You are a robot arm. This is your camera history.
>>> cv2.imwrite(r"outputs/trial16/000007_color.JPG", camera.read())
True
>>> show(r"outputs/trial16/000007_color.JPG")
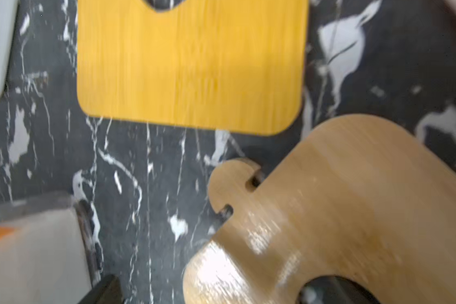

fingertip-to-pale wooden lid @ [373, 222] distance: 2.1 in
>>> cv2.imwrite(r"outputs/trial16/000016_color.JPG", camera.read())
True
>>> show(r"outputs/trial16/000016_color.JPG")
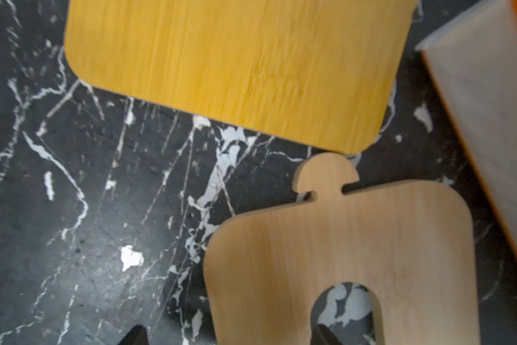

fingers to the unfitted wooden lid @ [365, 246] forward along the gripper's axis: 0.7 in
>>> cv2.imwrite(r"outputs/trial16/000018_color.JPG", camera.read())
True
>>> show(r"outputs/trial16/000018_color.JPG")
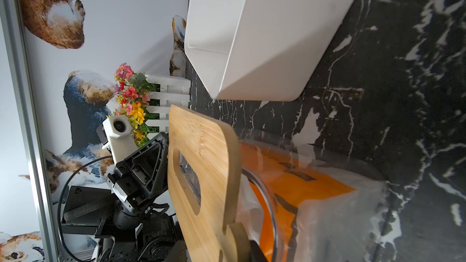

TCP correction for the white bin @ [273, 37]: 1.6 in to the right / 3.7 in up
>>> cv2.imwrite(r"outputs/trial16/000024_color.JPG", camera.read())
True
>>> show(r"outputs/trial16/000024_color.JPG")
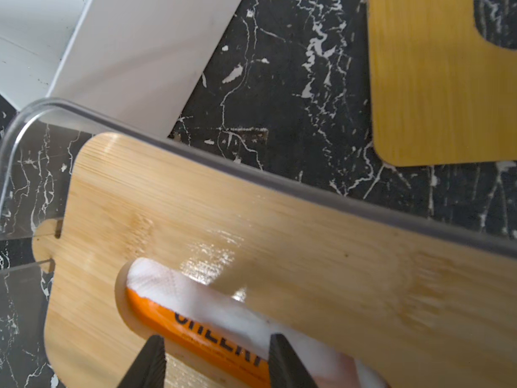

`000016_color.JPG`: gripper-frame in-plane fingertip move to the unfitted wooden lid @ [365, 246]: 2.1 in to the right / 1.0 in up
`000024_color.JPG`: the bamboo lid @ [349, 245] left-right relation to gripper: Right
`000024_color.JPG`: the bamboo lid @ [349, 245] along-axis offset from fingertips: 0.2 in
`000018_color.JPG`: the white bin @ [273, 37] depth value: 5.3 in
